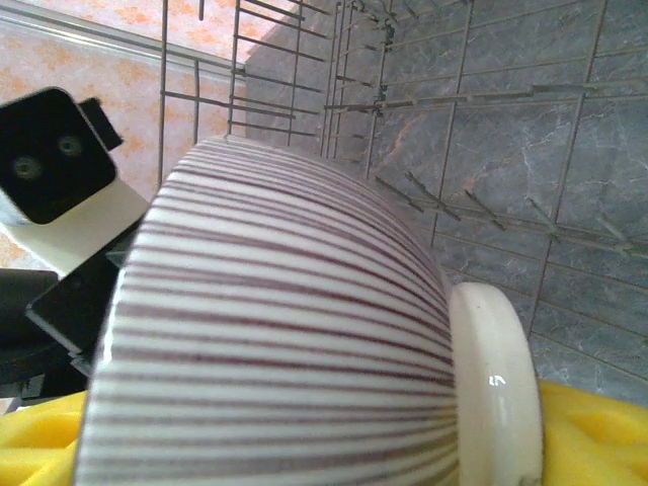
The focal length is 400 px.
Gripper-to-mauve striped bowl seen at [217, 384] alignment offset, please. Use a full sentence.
Pointing the fingers straight at the mauve striped bowl seen at [217, 384] calls for a shift of 0.014 m to the left and 0.035 m up.
